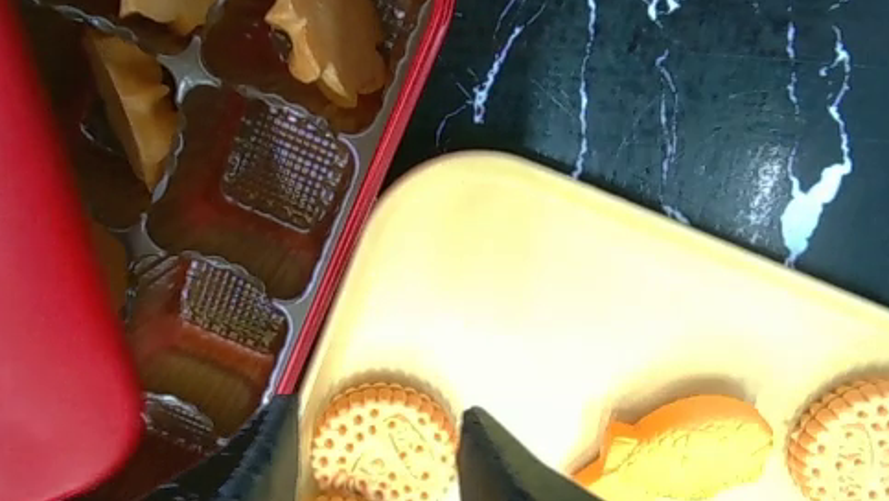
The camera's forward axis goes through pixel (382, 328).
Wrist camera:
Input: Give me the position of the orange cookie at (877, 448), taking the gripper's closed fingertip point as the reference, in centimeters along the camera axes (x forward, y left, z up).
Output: [6.9, -15.3, -1.7]
